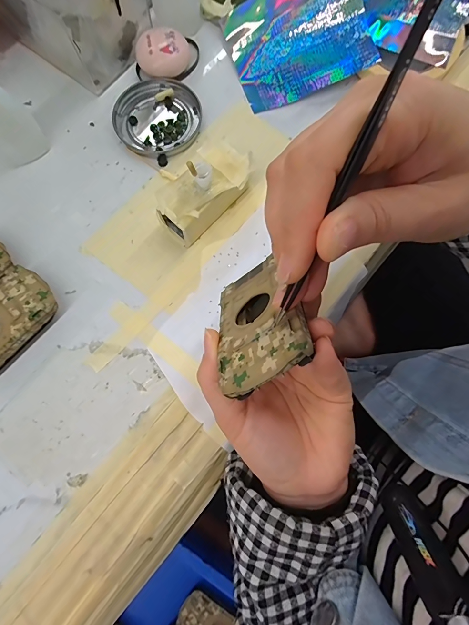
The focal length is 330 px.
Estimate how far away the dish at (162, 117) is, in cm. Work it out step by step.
Endpoints: (112, 119), (202, 119)
Actual span ≈ 8.3 cm
Span in the image = 202 − 112 = 90 px
Depth = focal length × actual span ÷ span in the image = 330 × 8.3 ÷ 90 = 30.4 cm
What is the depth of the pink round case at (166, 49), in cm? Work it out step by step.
Endpoints: (135, 52), (190, 52)
Actual span ≈ 5.2 cm
Span in the image = 190 − 135 = 55 px
Depth = focal length × actual span ÷ span in the image = 330 × 5.2 ÷ 55 = 31.2 cm
